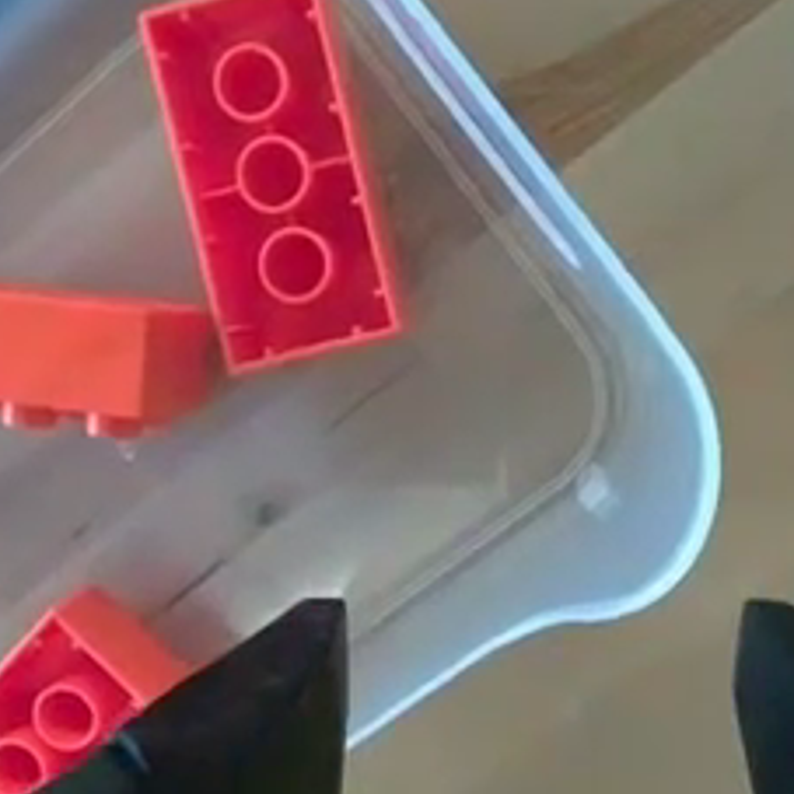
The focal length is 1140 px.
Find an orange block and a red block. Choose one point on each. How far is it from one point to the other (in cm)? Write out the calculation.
Orange block: at (43, 358), depth ≈ 19.5 cm
Red block: at (246, 61), depth ≈ 19.8 cm
Difference across the image ≈ 6.3 cm
Depth difference = 19.8 - 19.5 = 0.3 cm
Distance = √(difference across the image² + depth difference²) = √(6.3² + 0.3²) = 6.3 cm
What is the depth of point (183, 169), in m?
0.197
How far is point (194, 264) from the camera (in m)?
0.224
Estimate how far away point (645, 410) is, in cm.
21.6
